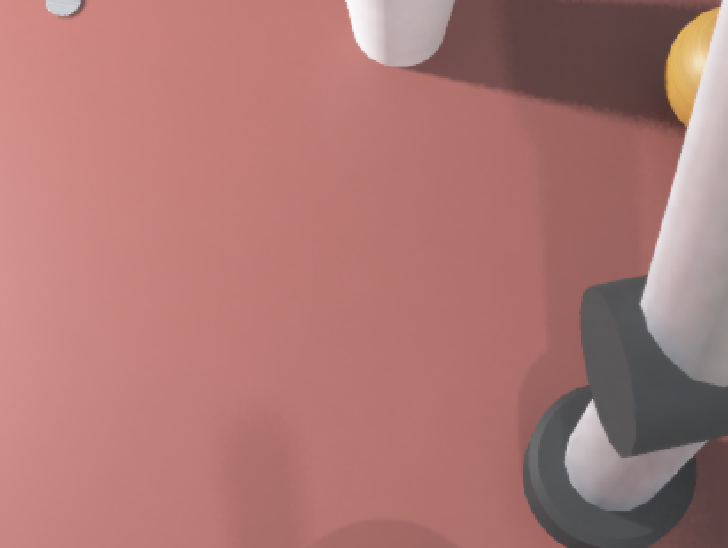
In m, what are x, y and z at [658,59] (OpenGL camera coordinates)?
(0.168, 0.123, -0.695)

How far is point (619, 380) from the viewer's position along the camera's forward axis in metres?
0.41

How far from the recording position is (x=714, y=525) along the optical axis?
23.43 inches

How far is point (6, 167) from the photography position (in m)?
0.67

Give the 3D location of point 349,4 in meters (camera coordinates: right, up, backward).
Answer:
(-0.008, 0.144, -0.657)

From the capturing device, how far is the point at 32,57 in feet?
2.29

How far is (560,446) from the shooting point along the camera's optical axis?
57.5 centimetres

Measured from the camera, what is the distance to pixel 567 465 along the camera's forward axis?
567 mm

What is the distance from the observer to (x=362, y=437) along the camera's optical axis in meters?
0.61

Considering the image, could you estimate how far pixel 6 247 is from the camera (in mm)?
654

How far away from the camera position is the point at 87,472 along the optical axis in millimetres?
608
